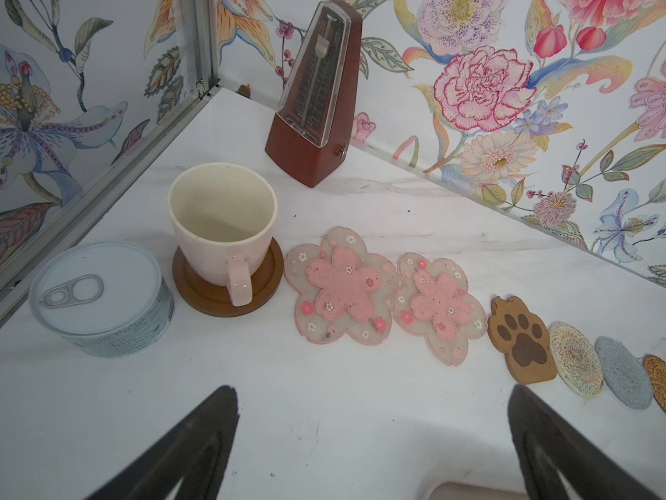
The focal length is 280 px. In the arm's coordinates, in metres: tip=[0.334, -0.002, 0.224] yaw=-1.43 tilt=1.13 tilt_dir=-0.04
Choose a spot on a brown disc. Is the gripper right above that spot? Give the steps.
Brown disc: pixel (194, 298)
Where the gripper would land: (287, 442)
Gap right in the image ~ -0.111 m
Gap up in the image ~ 0.111 m
Image right, in the arm's axes = (cos(yaw), sin(yaw)) = (cos(-1.43), sin(-1.43)) = (0.140, -0.990)
Image up, in the arm's axes = (-sin(yaw), cos(yaw)) = (0.990, 0.140)
Move = gap right * image right + gap up * image up = -0.111 * (0.140, -0.990) + 0.111 * (0.990, 0.140) = (0.094, 0.125) m
Goal = tip + move = (0.334, -0.002) + (0.094, 0.125) = (0.428, 0.123) m
Length of the move = sqrt(0.094**2 + 0.125**2) = 0.156 m
Lined up (within 0.02 m)? 0.156 >= 0.02, so no
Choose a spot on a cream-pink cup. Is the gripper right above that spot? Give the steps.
Cream-pink cup: pixel (222, 225)
Where the gripper would land: (287, 442)
Gap right in the image ~ -0.100 m
Gap up in the image ~ 0.170 m
Image right, in the arm's axes = (cos(yaw), sin(yaw)) = (cos(-1.43), sin(-1.43)) = (0.140, -0.990)
Image up, in the arm's axes = (-sin(yaw), cos(yaw)) = (0.990, 0.140)
Move = gap right * image right + gap up * image up = -0.100 * (0.140, -0.990) + 0.170 * (0.990, 0.140) = (0.154, 0.123) m
Goal = tip + move = (0.334, -0.002) + (0.154, 0.123) = (0.488, 0.121) m
Length of the move = sqrt(0.154**2 + 0.123**2) = 0.197 m
Lined up (within 0.02 m)? 0.197 >= 0.02, so no
